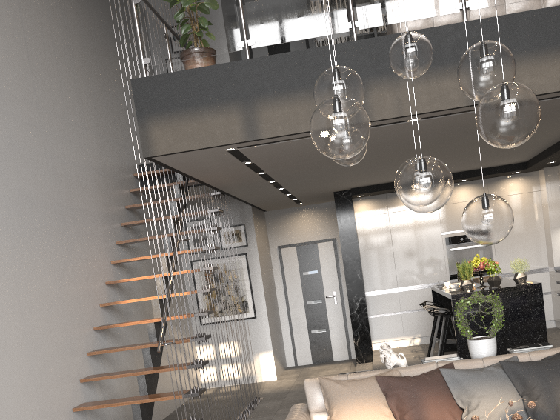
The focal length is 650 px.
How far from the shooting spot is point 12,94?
5945mm

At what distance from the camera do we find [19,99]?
19.9 feet

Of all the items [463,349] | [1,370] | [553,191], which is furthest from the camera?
[553,191]

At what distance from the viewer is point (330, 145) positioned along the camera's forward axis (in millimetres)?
2528

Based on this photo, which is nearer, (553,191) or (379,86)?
(379,86)

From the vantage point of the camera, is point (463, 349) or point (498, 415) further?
point (463, 349)

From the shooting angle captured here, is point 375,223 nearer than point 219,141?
No

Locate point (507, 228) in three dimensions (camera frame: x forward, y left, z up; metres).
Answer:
(2.95, -1.04, -0.08)

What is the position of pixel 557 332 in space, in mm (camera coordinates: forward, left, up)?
(8760, -3896, -1681)

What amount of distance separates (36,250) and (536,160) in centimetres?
616

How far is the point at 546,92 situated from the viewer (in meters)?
4.91

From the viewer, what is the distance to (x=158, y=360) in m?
6.33

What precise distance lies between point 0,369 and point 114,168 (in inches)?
139

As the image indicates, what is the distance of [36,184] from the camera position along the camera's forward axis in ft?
19.8

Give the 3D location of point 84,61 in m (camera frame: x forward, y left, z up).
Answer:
(7.69, 2.14, 1.58)

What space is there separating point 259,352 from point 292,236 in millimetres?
2187

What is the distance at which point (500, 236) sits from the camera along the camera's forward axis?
296 cm

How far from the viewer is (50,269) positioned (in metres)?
5.93

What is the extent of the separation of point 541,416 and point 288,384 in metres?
5.58

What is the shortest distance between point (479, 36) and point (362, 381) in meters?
2.68

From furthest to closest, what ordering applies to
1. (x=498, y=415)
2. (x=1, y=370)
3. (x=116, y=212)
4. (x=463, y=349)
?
(x=116, y=212) → (x=463, y=349) → (x=1, y=370) → (x=498, y=415)

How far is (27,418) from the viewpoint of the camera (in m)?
5.02

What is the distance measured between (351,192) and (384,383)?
5272 mm
